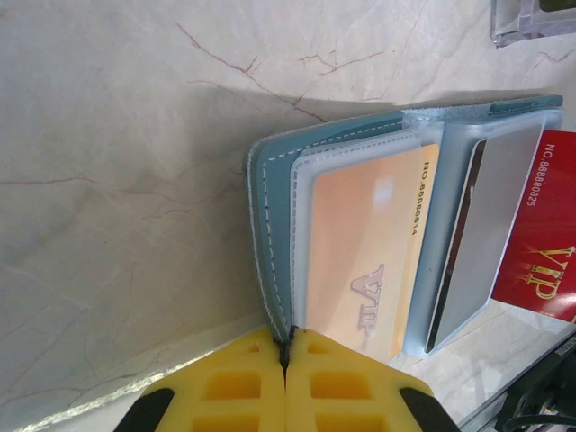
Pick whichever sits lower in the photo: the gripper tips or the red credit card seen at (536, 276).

The gripper tips

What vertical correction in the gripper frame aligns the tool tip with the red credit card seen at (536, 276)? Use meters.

Down 0.020m

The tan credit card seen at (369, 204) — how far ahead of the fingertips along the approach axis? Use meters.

0.017m

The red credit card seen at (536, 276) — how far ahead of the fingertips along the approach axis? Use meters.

0.060m

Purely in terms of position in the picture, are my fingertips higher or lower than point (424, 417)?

Higher

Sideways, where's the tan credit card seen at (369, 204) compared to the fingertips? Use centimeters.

Right 2.2cm

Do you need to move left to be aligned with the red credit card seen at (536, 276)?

No

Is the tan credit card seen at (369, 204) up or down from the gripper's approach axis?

Up

